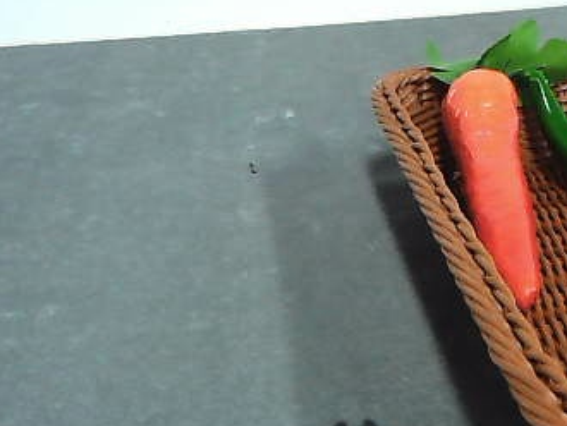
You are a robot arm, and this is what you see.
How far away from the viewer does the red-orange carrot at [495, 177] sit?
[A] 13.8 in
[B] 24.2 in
A
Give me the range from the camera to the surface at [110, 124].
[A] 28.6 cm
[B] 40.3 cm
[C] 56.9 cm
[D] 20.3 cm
C
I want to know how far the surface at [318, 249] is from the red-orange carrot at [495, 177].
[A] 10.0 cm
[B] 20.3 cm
A
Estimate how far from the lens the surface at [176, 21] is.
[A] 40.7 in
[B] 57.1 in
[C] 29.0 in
C
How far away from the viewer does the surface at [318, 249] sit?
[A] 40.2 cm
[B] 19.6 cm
A
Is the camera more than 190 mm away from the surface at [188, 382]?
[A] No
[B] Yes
B
